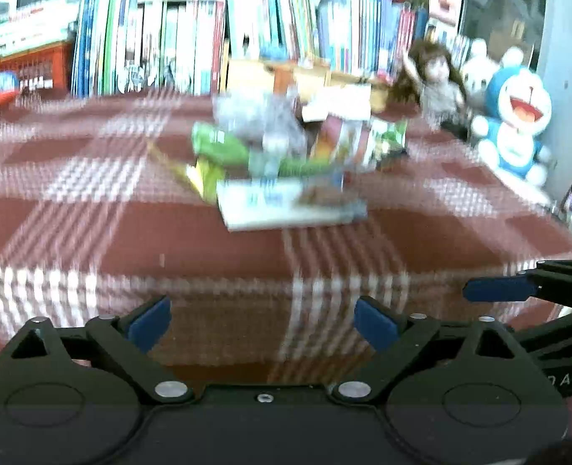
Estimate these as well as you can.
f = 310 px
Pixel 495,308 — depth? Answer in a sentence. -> It's about 24.4cm away.
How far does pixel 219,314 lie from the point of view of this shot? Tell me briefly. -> 18.4cm from the camera.
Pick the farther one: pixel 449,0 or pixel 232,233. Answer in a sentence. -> Pixel 449,0 lies farther out.
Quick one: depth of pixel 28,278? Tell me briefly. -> About 14.9cm from the camera.
